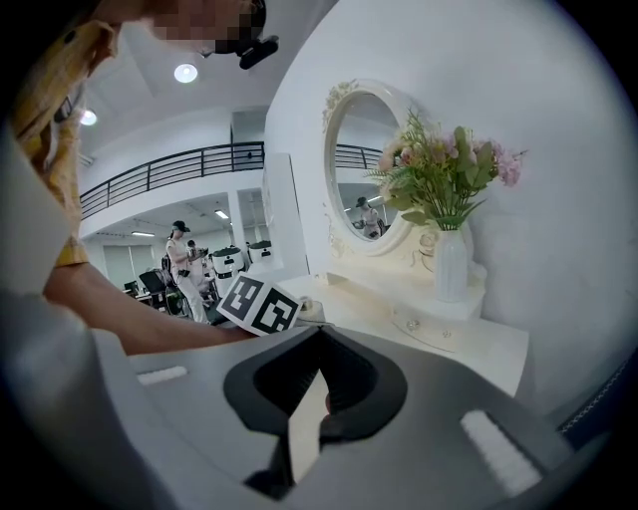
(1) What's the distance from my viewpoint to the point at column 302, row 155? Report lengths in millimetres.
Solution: Roughly 1055 millimetres from the viewpoint.
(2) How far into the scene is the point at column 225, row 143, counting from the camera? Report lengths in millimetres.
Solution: Around 2957 millimetres.
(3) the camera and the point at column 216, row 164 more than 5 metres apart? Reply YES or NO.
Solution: NO
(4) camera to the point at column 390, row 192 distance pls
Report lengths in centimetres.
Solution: I'd say 26.8 centimetres.
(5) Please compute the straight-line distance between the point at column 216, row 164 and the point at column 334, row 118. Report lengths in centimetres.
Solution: I get 385.2 centimetres.
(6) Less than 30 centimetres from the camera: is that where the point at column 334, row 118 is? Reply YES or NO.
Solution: NO
